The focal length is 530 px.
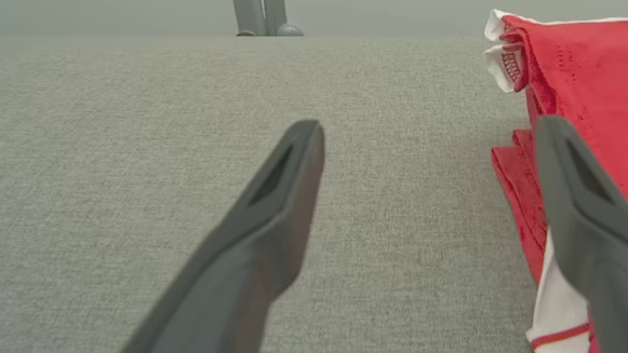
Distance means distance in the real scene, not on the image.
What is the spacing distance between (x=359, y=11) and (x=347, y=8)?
18mm

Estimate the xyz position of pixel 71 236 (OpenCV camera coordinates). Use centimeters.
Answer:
(-11.3, 2.7, 28.5)

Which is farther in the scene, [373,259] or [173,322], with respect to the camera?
[373,259]

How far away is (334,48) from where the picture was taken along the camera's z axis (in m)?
0.45

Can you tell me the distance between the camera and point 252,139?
332 mm

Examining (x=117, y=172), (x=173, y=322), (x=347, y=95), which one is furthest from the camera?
(x=347, y=95)

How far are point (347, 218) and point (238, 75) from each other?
6.87 inches

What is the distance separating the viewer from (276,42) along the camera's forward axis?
0.47 m

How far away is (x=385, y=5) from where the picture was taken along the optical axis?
747 mm

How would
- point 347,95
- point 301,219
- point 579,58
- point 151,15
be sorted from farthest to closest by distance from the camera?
point 151,15
point 347,95
point 579,58
point 301,219

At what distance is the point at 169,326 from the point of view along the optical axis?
7.5 cm

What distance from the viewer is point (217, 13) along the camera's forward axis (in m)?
0.78

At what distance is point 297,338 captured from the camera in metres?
0.23

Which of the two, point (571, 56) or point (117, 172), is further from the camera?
point (117, 172)

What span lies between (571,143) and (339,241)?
0.599ft

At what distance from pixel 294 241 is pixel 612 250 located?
0.05m

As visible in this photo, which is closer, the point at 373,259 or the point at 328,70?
the point at 373,259

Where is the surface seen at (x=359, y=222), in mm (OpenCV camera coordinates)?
(24, 23, 272)

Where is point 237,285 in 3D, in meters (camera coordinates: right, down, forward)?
(-0.010, 0.015, 0.080)

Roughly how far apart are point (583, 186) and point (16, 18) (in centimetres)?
92.5

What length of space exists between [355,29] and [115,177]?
21.22 inches

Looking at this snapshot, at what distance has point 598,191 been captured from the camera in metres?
0.08

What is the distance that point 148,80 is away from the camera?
405 mm
